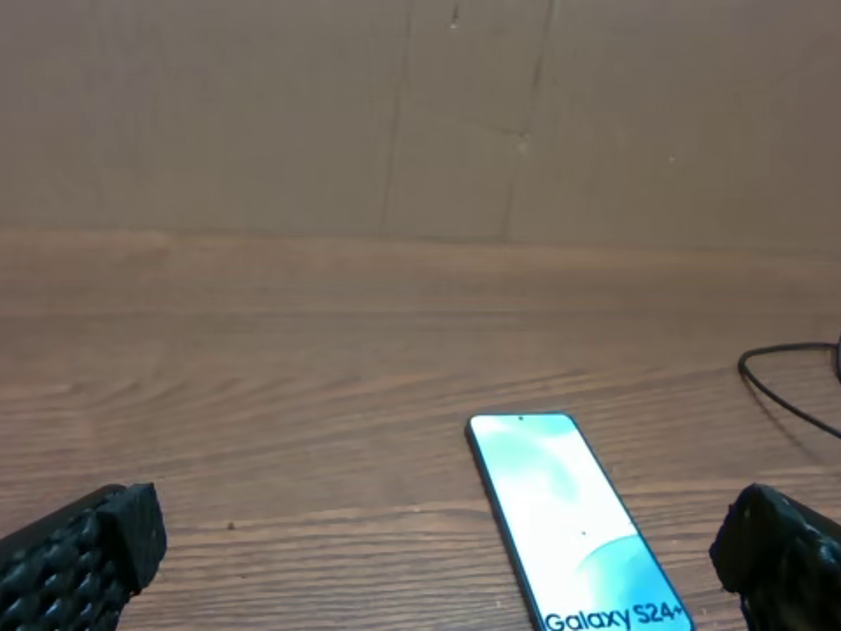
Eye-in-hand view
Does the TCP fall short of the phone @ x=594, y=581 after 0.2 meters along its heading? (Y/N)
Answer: N
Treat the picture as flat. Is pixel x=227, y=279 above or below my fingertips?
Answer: above
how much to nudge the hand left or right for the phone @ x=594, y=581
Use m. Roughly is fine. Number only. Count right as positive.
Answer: 0.09
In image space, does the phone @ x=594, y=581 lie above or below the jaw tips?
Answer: below
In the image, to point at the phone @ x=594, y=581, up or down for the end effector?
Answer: down
